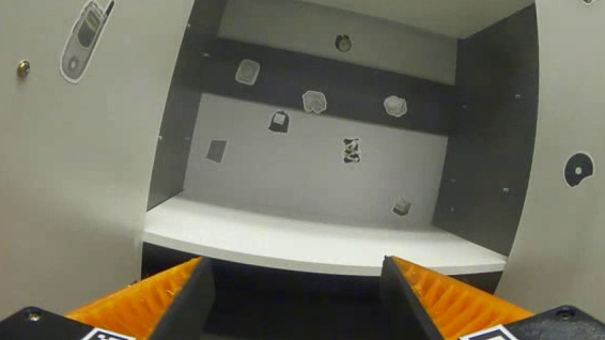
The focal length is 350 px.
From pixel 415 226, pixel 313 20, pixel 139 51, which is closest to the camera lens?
pixel 139 51

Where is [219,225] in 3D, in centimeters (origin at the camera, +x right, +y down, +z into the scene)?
(-11.0, 8.8, 45.0)

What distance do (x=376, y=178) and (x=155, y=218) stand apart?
411mm

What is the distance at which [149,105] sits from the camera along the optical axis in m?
0.286

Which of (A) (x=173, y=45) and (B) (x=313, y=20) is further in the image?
(B) (x=313, y=20)

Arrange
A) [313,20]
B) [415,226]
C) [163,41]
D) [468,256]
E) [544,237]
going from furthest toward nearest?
[415,226] > [313,20] > [468,256] > [544,237] > [163,41]

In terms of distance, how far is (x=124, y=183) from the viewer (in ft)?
0.880

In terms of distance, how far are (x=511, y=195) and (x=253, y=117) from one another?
453 millimetres

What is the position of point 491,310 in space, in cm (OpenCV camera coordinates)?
(6.5, 6.1, 9.9)

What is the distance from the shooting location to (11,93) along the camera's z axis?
4.22 inches

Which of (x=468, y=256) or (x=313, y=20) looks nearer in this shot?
(x=468, y=256)

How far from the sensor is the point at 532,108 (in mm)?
395

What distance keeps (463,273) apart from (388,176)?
292mm

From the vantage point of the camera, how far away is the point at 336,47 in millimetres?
596

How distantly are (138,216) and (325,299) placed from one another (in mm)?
466

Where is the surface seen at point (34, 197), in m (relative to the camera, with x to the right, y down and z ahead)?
(-0.140, 0.026, 0.141)

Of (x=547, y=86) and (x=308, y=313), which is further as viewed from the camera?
(x=308, y=313)

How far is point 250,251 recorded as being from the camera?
364mm

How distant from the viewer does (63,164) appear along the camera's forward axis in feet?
0.547

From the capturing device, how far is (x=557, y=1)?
31.3 cm

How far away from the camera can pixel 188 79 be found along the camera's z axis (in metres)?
0.467

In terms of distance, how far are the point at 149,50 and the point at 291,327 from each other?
1.712 ft

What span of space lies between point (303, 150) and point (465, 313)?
0.533 meters
